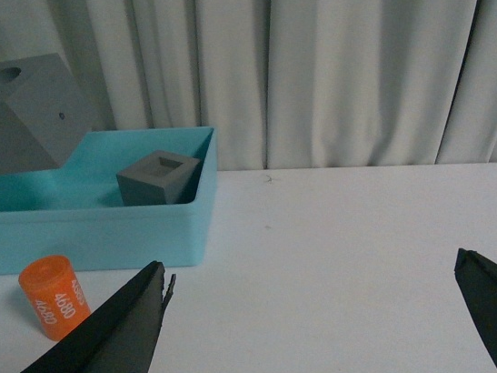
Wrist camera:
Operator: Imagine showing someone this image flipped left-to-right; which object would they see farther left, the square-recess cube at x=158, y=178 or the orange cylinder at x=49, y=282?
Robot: The square-recess cube.
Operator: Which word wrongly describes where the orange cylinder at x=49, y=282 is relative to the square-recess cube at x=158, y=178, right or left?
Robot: Right.
